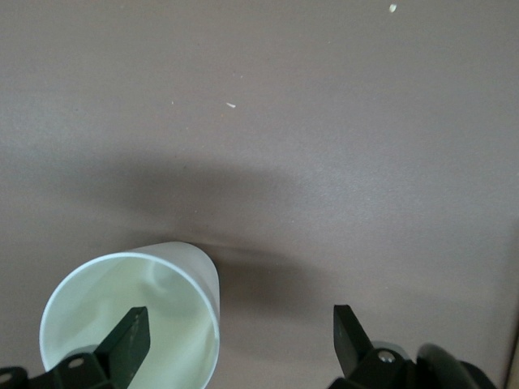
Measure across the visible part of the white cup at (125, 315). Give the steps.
Real size ≈ 7.5 cm
Opposite edges: (43, 315), (218, 315)
Size in the image = 218 - 43 = 175 px
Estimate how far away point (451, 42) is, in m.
0.208
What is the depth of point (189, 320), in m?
0.213
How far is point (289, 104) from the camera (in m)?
0.209
